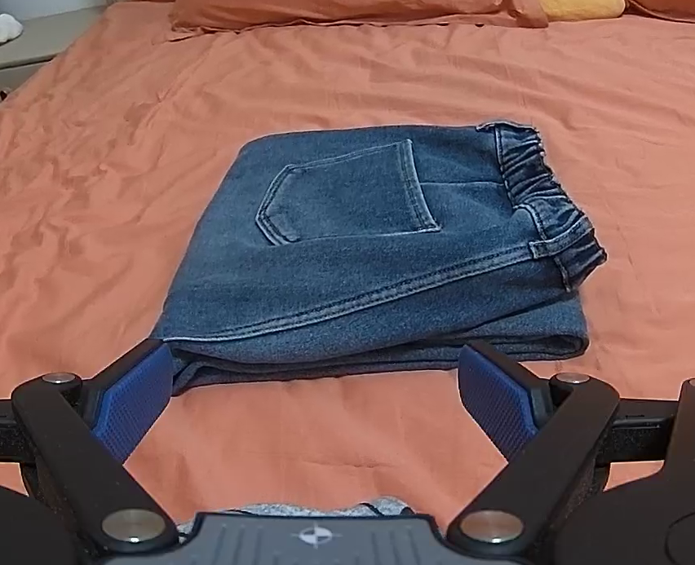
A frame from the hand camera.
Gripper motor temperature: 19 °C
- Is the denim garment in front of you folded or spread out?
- It is folded.
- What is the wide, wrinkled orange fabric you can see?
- A bed sheet
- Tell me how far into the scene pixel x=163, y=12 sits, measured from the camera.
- 111.1 centimetres
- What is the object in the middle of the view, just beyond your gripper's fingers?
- A pair of jeans
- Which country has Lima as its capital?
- Peru
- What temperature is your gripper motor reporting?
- My gripper motor is reporting 19 °C.
